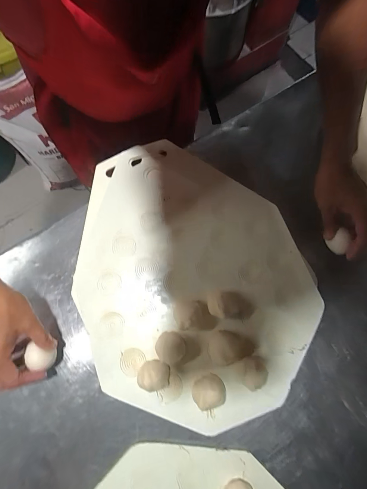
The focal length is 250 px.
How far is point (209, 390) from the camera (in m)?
0.383
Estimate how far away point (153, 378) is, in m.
0.385
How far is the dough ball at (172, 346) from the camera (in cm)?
40.9
